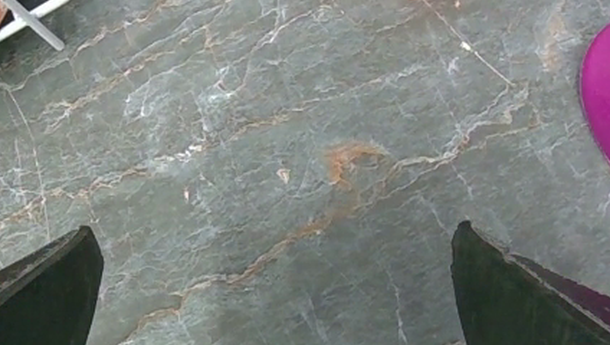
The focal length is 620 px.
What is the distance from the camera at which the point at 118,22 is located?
0.235 metres

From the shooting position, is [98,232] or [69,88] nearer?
[98,232]

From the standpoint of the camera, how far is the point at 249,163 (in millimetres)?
205

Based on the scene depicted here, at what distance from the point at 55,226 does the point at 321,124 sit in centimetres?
9.7

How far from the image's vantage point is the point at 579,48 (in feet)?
0.651

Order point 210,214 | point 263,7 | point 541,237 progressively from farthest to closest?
point 263,7
point 210,214
point 541,237

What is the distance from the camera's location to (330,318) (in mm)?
183

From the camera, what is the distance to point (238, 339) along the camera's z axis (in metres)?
0.185

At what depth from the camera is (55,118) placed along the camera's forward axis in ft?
0.738

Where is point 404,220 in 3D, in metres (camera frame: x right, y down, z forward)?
(0.030, 0.015, 0.189)

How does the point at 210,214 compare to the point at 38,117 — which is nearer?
the point at 210,214

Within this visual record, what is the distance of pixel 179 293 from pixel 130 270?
1.9 cm

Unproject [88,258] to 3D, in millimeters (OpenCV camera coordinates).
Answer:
(-49, 19, 137)

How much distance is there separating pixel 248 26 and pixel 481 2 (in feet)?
0.265

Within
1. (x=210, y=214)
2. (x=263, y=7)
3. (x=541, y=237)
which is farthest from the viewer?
(x=263, y=7)

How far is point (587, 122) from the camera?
0.620 ft

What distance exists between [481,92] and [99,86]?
0.134 metres

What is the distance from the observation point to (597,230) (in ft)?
0.586

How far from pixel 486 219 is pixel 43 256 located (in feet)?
0.405

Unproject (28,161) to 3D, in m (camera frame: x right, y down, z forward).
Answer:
(-0.100, -0.004, 0.220)

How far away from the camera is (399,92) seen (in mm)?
204

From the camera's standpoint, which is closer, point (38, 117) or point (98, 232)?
point (98, 232)

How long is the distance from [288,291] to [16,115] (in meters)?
0.125
